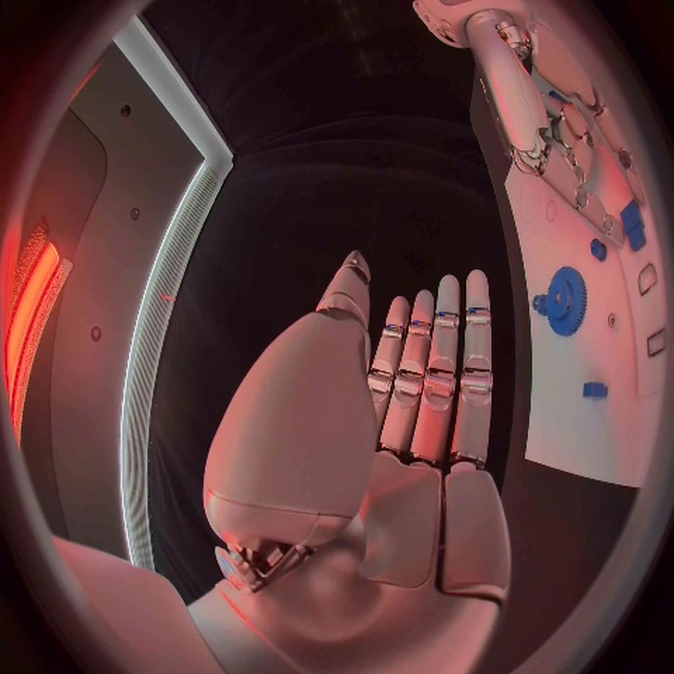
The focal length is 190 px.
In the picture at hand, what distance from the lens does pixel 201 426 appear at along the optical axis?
68.8cm

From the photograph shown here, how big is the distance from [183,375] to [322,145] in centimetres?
124.6

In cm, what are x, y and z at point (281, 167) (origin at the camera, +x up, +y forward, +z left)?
(78.6, 92.3, 33.5)

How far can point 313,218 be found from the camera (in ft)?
2.399

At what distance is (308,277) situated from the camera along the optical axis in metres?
0.668

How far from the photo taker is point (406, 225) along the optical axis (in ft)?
1.961

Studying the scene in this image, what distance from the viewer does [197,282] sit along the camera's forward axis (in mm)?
923

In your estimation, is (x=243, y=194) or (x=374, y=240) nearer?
(x=374, y=240)

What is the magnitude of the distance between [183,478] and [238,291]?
80.9cm

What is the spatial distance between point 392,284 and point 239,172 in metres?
1.354

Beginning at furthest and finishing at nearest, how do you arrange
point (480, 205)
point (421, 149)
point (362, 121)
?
1. point (362, 121)
2. point (421, 149)
3. point (480, 205)

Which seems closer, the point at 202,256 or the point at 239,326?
the point at 239,326

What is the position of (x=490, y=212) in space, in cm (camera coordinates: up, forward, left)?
(36.6, 51.9, -56.0)

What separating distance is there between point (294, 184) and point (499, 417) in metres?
1.121

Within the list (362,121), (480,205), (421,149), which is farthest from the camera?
(362,121)

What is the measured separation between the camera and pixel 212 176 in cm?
107.2

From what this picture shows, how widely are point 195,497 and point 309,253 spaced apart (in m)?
1.026

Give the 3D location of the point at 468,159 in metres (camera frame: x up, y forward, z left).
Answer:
(0.627, 0.592, -0.571)

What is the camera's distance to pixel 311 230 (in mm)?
718

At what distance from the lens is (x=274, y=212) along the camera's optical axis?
0.827 meters

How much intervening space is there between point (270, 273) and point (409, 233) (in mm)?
542

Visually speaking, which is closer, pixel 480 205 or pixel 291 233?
pixel 480 205

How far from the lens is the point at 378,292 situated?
57.4cm
